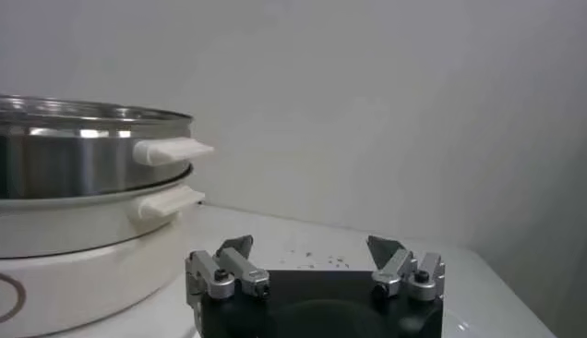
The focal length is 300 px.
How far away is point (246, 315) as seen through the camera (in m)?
0.131

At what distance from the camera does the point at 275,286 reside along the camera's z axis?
6.06 inches

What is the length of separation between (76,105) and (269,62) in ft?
1.180

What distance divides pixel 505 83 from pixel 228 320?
648 millimetres

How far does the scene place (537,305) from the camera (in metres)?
0.628

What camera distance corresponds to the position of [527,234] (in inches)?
23.72

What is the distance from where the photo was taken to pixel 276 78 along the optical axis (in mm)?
647

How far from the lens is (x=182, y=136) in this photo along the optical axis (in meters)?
0.368

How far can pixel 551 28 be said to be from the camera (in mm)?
530

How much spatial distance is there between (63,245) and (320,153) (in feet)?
1.556

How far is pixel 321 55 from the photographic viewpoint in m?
0.620

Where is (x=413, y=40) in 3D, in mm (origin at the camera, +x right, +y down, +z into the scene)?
(231, -249, 579)

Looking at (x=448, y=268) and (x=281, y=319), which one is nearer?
(x=281, y=319)

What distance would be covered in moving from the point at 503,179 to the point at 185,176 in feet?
1.942

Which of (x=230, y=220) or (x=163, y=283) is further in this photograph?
(x=230, y=220)

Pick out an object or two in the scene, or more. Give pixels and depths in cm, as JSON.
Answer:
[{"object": "steamer", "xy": [82, 175], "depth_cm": 27.9}]

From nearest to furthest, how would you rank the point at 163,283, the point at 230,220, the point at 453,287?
the point at 163,283, the point at 453,287, the point at 230,220

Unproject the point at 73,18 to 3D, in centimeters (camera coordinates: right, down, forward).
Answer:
(-51.8, -35.5, 71.2)
